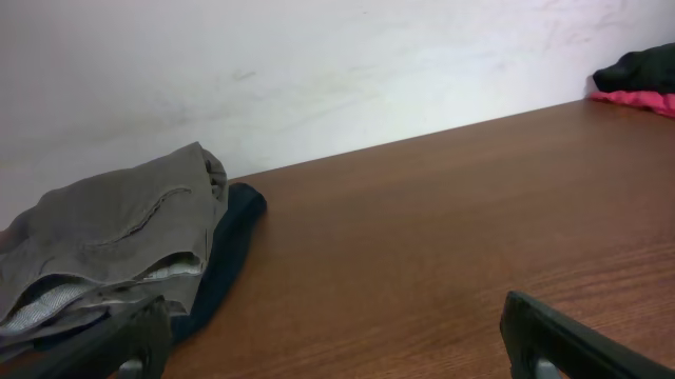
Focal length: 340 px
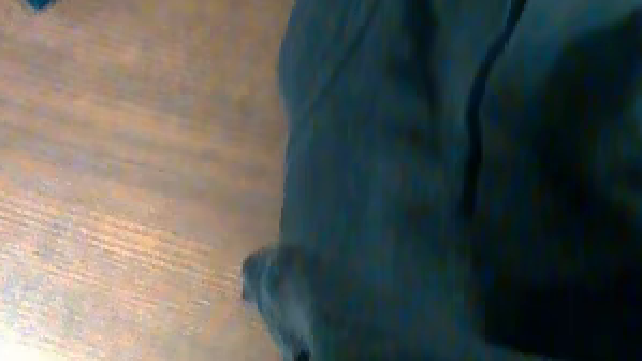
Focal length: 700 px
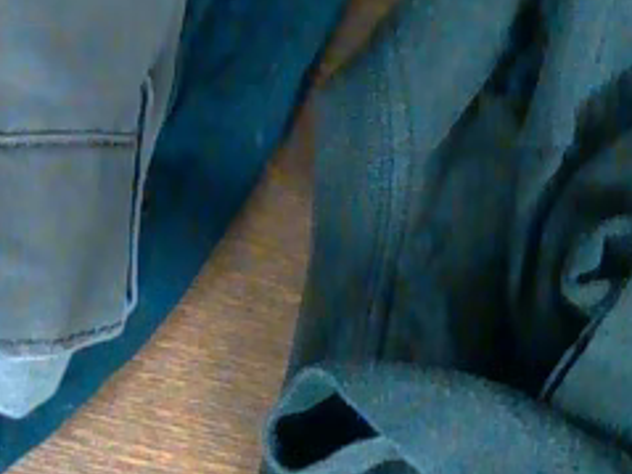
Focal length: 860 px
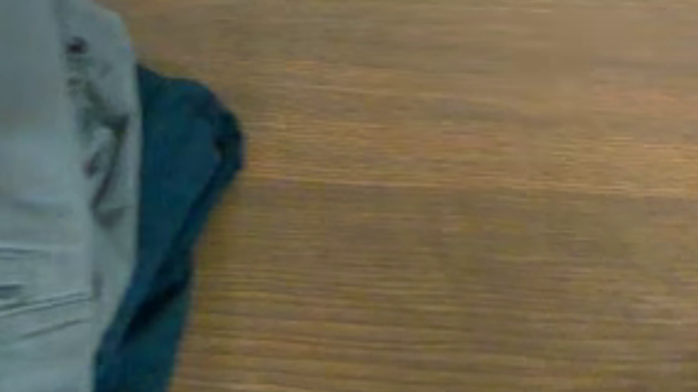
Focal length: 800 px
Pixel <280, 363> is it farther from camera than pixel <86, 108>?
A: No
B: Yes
B
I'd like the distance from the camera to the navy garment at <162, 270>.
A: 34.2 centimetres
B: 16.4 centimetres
A
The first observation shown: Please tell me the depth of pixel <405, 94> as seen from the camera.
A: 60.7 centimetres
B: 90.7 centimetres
A
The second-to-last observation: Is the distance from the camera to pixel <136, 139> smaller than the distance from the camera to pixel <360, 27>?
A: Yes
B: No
A
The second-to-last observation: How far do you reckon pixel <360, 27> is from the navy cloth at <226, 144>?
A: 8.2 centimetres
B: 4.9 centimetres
B
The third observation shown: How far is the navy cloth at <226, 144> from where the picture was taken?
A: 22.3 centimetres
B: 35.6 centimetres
A
